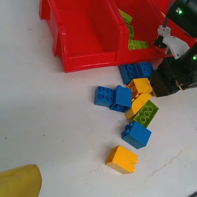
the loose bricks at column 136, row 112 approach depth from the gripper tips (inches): 8.9
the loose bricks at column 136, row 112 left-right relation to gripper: right
